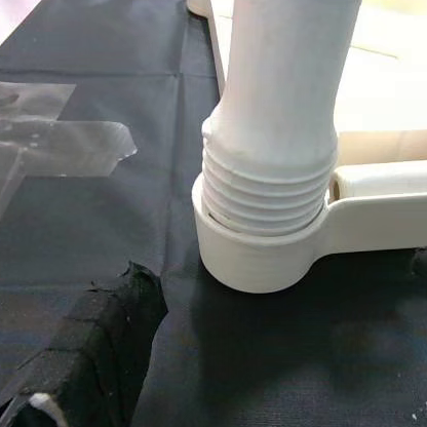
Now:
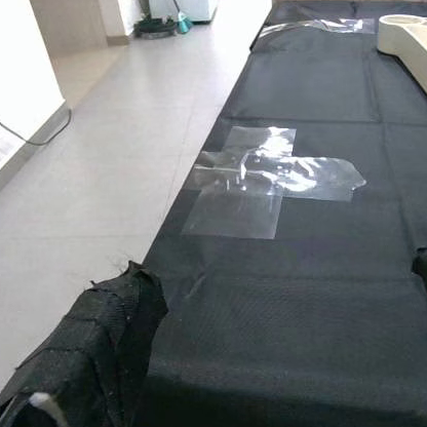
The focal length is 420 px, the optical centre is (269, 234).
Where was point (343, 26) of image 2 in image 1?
out of view
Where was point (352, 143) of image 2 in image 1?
[138, 101]
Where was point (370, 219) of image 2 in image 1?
[125, 198]
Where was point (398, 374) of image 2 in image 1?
hidden
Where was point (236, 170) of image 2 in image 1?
out of view
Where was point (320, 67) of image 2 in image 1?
[133, 7]
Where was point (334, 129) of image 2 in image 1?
[122, 85]
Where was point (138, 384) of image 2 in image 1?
on the gripper
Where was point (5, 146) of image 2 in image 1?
out of view
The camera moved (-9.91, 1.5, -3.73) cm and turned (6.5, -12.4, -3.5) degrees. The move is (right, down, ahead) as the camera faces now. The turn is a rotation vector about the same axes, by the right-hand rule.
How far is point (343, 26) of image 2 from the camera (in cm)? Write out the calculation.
In image 1: out of view, so can't triangulate
Depth by eye: about 69.5 cm
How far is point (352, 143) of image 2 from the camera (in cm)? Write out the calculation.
In image 1: (138, 101)
Lens distortion: small
Without the rotation = (138, 101) rotated by (-6.5, 12.4, 3.5) degrees = (241, 152)
Shift in x = 241 - 352 = -111 px
Pixels from centre = 241 - 269 = -28 px
Depth = (focal length * move right - pixels from centre * move ahead) / shift = (420 * (-9.91) - (-28) * (-3.73)) / (-111) = (-4162.2 - 104.44) / (-111) = -4266.64 / (-111) = 38.4 cm
